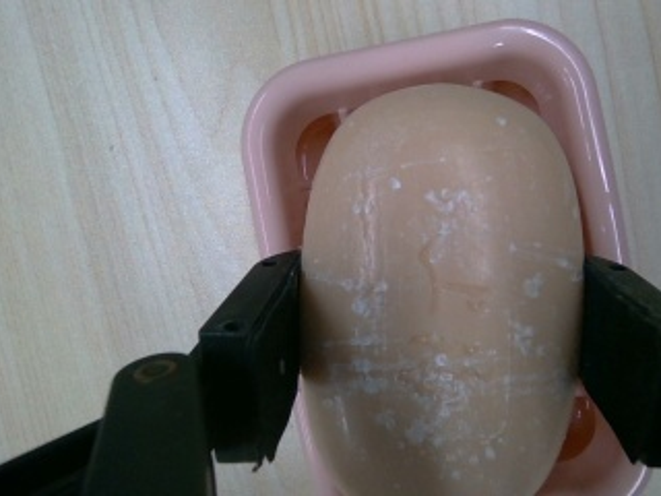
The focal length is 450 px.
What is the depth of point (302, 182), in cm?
11.2
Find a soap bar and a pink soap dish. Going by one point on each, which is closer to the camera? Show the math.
Soap bar: at (443, 251), depth: about 7.4 cm
Pink soap dish: at (513, 56), depth: about 10.5 cm
Compare the depths: 7.4 < 10.5
Answer: soap bar
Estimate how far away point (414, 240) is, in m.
0.075
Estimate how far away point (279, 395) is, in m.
0.076
